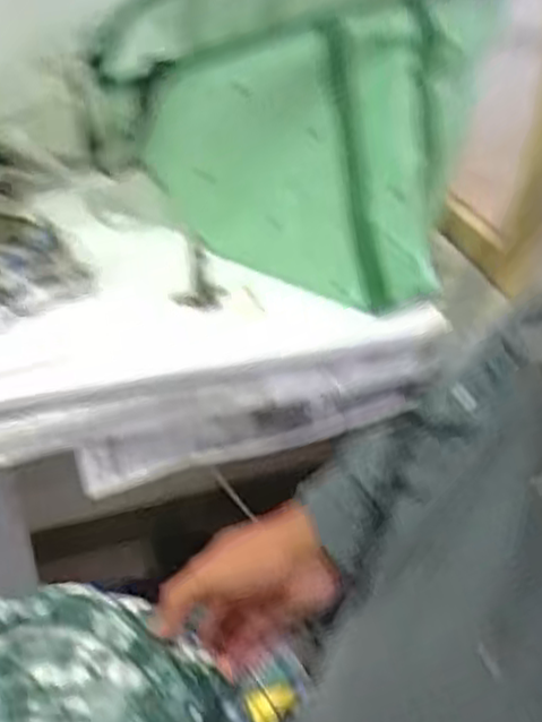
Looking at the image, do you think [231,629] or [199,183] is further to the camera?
[199,183]

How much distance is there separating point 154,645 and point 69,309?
45.1 centimetres

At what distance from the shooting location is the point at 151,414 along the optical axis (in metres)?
0.93

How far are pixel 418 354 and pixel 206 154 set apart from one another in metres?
0.35

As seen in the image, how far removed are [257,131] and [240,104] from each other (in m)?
0.05

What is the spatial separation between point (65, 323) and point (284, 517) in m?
0.46

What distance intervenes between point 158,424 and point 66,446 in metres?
0.10

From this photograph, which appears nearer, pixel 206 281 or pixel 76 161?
pixel 206 281

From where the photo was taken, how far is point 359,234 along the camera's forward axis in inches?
41.29

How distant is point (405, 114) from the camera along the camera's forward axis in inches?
36.52

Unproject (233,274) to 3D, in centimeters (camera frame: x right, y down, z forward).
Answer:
(-4.4, -10.0, 98.7)

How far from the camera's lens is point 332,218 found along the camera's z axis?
1.13 meters

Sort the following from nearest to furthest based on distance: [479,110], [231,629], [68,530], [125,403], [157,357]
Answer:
[231,629], [125,403], [157,357], [479,110], [68,530]

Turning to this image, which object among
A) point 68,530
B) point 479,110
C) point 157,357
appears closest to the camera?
point 157,357

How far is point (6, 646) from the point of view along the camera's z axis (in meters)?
0.68

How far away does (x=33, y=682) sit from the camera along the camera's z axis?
0.67m

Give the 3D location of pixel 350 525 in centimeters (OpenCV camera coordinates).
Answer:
(5.5, 11.5, 58.8)

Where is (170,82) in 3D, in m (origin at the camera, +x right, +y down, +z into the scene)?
(-0.105, -0.289, 0.896)

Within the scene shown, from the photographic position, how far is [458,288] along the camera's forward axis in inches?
44.54

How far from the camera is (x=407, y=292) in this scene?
998mm

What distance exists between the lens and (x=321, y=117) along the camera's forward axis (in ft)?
3.33

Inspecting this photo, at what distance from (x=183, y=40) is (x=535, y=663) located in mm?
1086
